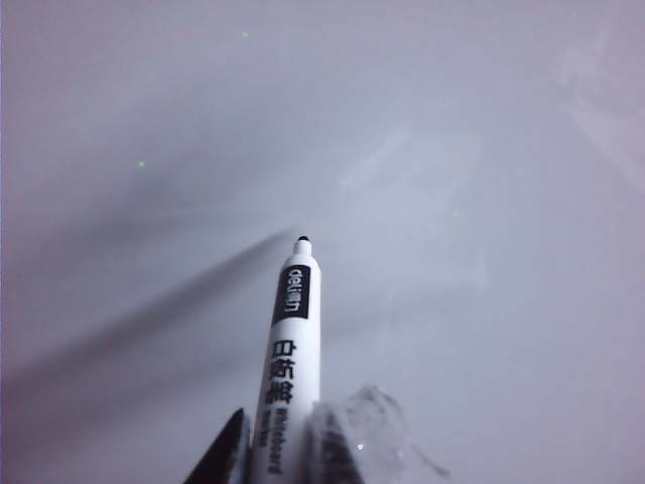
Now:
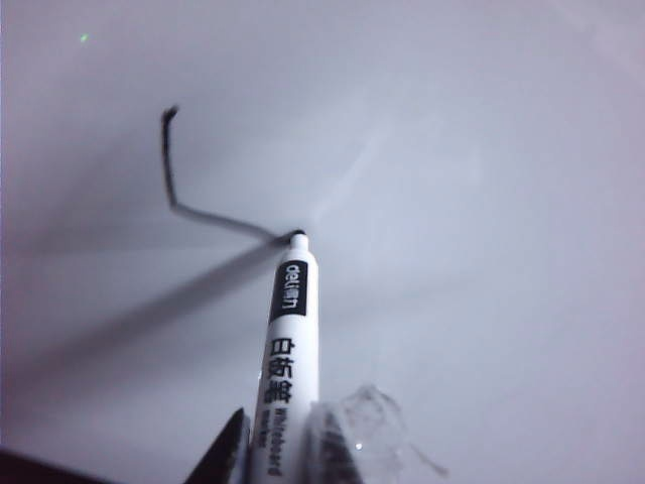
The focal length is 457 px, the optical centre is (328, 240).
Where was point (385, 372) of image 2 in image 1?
out of view
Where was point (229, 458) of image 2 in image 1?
on the gripper
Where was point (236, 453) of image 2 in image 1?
on the gripper
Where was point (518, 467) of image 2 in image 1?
out of view
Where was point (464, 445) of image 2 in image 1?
out of view
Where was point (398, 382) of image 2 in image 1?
out of view
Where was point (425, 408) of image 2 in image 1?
out of view
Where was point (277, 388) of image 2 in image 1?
on the gripper
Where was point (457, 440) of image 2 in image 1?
out of view
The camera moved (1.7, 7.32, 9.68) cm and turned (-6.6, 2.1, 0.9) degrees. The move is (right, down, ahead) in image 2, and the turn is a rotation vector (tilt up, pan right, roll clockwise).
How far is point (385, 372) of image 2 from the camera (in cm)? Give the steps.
In image 1: out of view, so can't triangulate
Depth ≈ 23.9 cm
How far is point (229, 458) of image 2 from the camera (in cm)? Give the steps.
In image 1: it moves with the camera, so can't triangulate
Depth ≈ 8.0 cm
